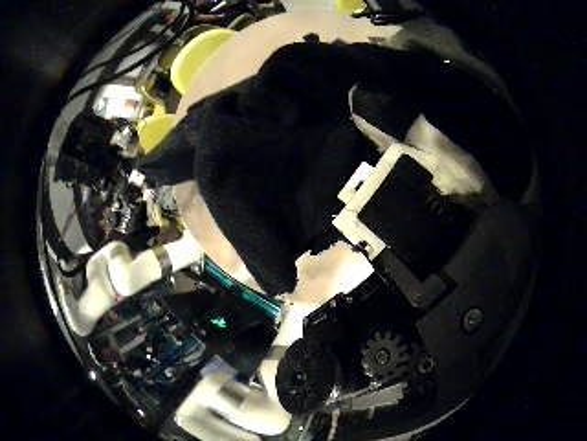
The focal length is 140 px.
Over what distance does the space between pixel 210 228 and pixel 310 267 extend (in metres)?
0.27

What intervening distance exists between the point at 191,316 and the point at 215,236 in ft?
0.91

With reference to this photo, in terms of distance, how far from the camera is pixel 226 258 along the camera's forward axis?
1.062ft

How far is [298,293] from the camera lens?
0.27m

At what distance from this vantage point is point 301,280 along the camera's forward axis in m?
0.26

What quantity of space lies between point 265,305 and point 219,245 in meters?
0.24

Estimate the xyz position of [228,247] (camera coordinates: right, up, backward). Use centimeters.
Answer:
(-14.6, -7.3, -31.5)

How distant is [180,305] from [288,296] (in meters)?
0.38

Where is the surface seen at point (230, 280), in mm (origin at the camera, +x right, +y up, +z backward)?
(-200, -216, -425)

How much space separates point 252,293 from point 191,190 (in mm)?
360

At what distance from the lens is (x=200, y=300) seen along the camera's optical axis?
1.308ft

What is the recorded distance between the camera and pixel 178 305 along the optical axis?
320 mm

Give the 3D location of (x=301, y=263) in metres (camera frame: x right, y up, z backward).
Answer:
(0.024, -0.088, -0.253)

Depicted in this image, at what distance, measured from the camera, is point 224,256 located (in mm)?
325

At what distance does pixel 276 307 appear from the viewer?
374 mm

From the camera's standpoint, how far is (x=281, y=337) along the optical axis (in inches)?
10.28

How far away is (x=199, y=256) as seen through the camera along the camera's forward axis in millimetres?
441
